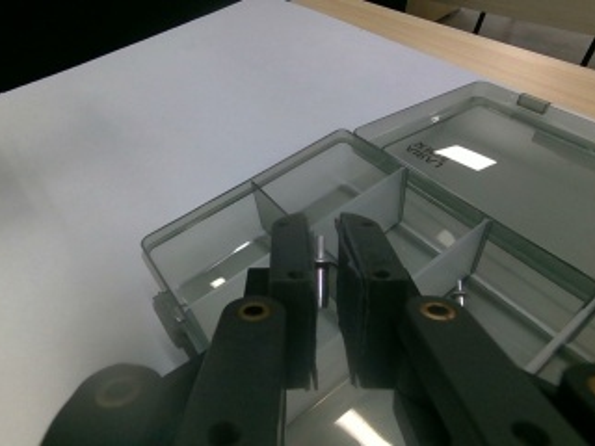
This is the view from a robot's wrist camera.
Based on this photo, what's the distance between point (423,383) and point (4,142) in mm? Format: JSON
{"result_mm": 412}

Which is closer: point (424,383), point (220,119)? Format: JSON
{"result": "point (424,383)"}

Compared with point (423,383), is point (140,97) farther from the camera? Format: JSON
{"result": true}

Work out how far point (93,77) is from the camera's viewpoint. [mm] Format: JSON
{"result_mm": 415}

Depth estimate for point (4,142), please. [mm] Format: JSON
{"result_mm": 349}

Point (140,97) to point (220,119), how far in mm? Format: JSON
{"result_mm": 99}

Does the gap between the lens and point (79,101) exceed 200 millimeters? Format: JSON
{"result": true}

